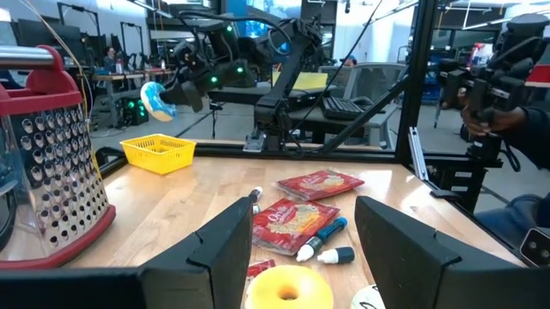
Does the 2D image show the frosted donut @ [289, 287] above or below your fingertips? The frosted donut @ [289, 287] appears below the fingertips in the 2D image.
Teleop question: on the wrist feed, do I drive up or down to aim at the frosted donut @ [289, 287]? Down, in its own frame.
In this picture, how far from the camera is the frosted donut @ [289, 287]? The frosted donut @ [289, 287] sits about 26.6 cm away.
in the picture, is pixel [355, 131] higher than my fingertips Yes.
